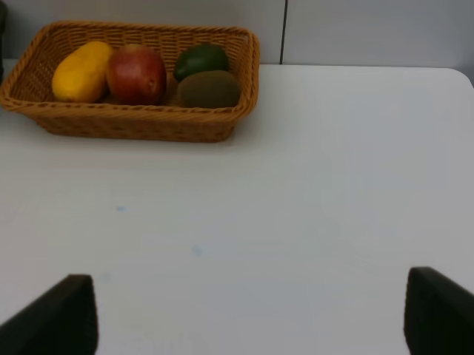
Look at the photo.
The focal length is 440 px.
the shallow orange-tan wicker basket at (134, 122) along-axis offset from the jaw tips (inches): 15.8
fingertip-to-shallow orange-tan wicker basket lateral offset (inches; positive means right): -4.7
